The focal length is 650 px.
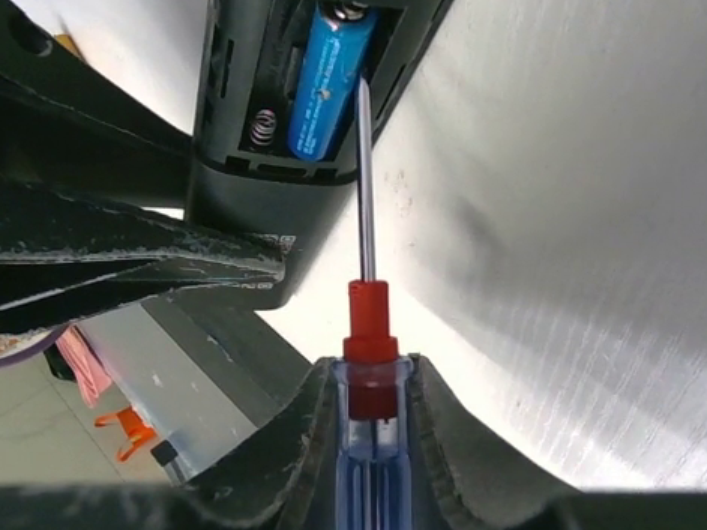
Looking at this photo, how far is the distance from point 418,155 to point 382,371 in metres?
0.05

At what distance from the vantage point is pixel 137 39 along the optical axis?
0.23m

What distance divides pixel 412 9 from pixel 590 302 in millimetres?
63

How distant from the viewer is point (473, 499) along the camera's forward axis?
6.9 cm

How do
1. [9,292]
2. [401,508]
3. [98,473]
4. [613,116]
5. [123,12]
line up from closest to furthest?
[613,116]
[401,508]
[9,292]
[123,12]
[98,473]

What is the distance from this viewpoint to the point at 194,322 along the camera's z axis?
0.37 meters

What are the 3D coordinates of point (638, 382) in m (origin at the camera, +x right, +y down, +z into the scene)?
(0.056, 0.023, 0.124)

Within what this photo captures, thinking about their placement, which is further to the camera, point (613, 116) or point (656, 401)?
point (656, 401)

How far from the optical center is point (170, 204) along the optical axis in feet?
0.58

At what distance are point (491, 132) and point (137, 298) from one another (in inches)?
4.32

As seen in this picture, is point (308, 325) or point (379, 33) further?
point (308, 325)

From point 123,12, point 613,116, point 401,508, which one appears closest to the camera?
point 613,116

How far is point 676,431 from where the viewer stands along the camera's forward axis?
0.406 feet

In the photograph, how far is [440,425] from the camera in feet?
0.32

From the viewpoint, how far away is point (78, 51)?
0.28 metres

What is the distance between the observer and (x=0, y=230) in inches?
4.91

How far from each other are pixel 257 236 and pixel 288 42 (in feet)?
0.21

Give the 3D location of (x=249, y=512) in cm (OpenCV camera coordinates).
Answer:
(-1.0, 2.5, 6.5)

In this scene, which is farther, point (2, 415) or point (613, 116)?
point (2, 415)

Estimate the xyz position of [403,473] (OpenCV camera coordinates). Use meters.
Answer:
(0.009, 0.040, 0.121)

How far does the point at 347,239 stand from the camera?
0.19 meters

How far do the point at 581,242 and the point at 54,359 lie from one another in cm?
318.1

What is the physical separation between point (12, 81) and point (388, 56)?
0.07m
